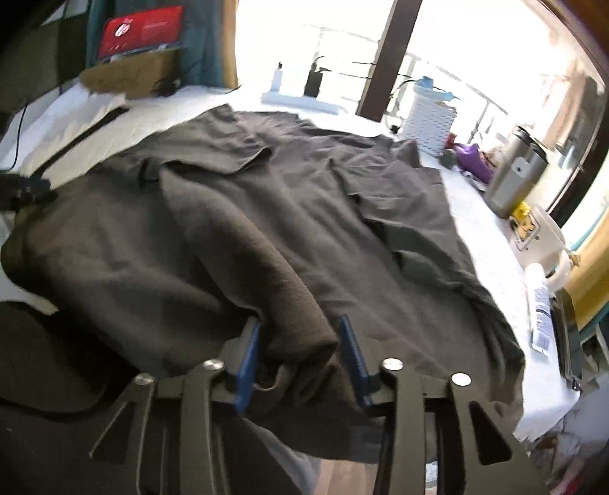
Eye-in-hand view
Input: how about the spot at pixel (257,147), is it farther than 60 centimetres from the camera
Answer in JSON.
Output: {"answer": false}
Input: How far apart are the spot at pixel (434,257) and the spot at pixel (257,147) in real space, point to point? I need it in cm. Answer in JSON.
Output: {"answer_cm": 22.4}
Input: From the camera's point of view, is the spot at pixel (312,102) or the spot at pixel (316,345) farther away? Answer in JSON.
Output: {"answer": "spot at pixel (312,102)"}
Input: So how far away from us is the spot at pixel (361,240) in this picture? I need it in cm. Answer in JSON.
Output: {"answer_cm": 19.1}
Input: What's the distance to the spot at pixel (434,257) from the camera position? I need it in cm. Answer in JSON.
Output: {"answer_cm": 17.7}
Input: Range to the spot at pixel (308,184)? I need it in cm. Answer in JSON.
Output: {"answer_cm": 23.0}
